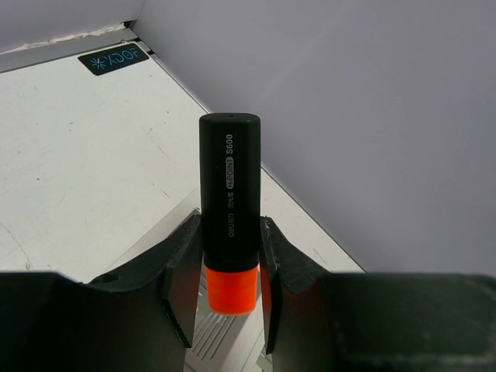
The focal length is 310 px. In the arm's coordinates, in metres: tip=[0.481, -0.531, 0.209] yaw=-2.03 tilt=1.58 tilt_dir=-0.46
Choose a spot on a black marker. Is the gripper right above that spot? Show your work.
Black marker: at (229, 136)
Going straight down, the gripper lands at: (231, 223)
Error right in the image: about -0.028 m
Error up in the image: about 0.009 m
Image right, in the arm's axes = (cos(yaw), sin(yaw)) = (cos(-2.03), sin(-2.03)) = (-0.443, -0.896)
Image up, in the arm's axes = (-sin(yaw), cos(yaw)) = (0.896, -0.443)
Move = error right * image right + error up * image up = -0.028 * (-0.443, -0.896) + 0.009 * (0.896, -0.443) = (0.020, 0.021) m
New position = tip + move = (0.481, -0.531) + (0.020, 0.021) = (0.501, -0.510) m
Distance to move = sqrt(0.020^2 + 0.021^2) = 0.029 m
Lined up (within 0.02 m)? 0.029 >= 0.02, so no
